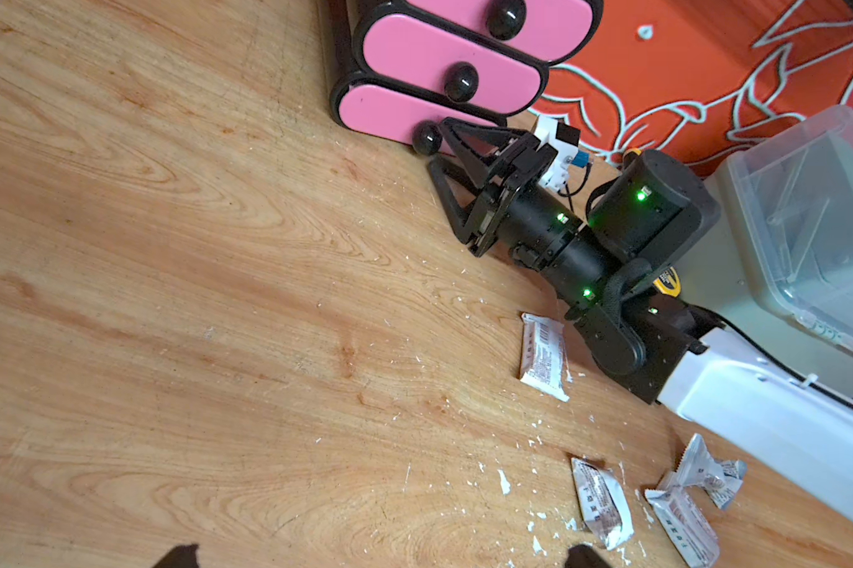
**Question:** Does shifting the gripper leftward increase its distance from the pink drawer at pixel (413,51)? True or false?
**Answer:** True

**Question:** On screen, must the black knob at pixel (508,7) move down or up to reach the white packet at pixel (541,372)?
**Answer:** Down

**Question:** As seen in the picture, which way should the gripper move horizontally to close the gap between itself and the white packet?
**Answer:** Right

**Question:** Looking at this photo, which direction (right or left) should the gripper shift to line up with the black knob?
**Answer:** Right

